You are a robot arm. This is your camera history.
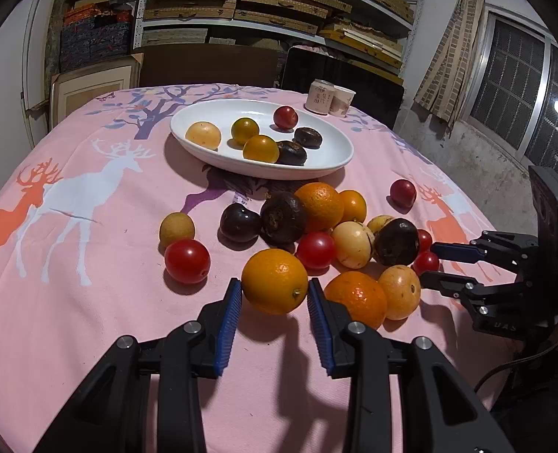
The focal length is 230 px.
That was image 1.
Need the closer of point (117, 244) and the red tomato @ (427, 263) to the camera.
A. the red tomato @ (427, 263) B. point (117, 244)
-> B
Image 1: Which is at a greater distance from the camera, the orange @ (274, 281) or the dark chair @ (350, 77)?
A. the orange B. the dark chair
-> B
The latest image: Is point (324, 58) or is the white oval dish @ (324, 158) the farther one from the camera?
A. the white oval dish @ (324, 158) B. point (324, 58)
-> B
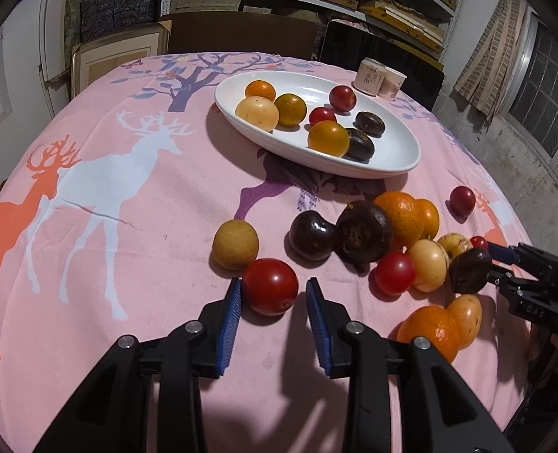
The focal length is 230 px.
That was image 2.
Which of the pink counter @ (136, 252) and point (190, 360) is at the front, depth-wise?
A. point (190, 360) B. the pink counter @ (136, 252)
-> A
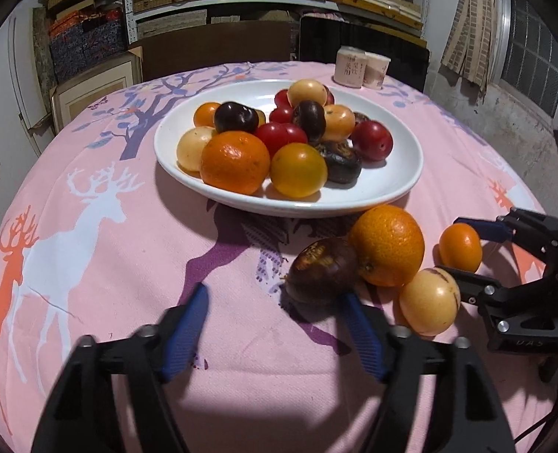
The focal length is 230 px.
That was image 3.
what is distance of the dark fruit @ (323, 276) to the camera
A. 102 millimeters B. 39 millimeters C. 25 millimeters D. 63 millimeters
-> A
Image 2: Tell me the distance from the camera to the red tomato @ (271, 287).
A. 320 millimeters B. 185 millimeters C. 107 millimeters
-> C
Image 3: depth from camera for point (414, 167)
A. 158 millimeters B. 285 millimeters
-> A
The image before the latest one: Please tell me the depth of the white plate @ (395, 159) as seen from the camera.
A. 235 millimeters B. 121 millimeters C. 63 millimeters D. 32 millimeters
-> A
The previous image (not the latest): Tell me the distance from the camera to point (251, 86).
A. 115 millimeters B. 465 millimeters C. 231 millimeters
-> C
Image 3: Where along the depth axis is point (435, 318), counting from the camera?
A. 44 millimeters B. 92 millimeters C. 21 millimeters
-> B
